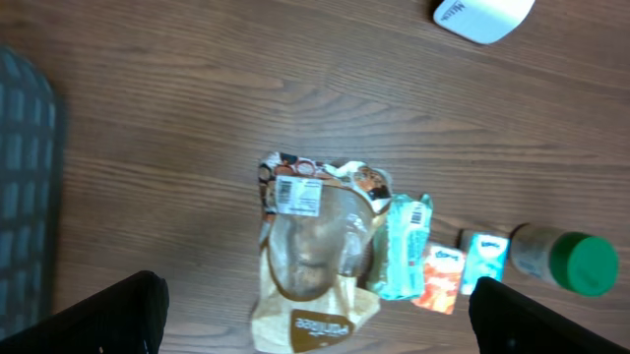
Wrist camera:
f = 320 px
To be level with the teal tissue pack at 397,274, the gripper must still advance 19.6cm.
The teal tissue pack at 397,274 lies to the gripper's right.
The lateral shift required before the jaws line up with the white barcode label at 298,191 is 1.8cm to the left.
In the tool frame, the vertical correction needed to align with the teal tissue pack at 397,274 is 17.6cm down.
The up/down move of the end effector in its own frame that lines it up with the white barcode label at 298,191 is 8.6cm down.
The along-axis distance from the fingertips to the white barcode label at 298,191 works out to 22.1cm.
